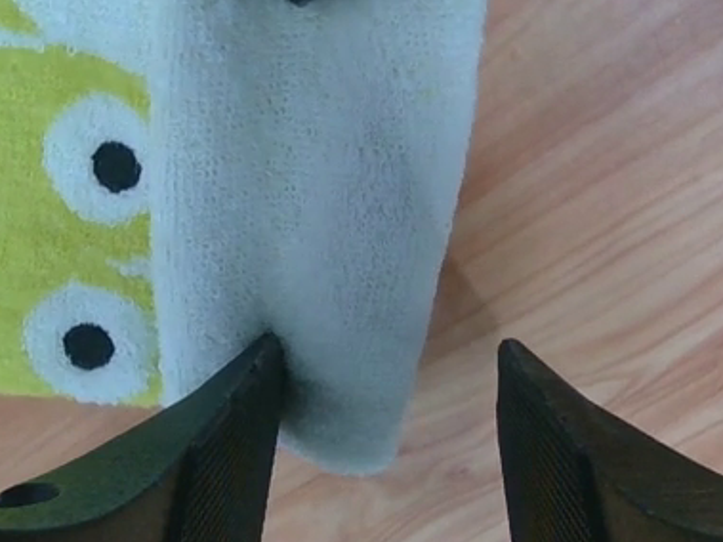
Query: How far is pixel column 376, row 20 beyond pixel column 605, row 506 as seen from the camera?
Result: 46 millimeters.
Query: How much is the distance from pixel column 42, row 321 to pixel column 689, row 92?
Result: 129 millimeters.
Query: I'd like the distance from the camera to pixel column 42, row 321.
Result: 144 millimeters.
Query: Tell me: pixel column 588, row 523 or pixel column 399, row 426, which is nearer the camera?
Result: Pixel column 588, row 523.
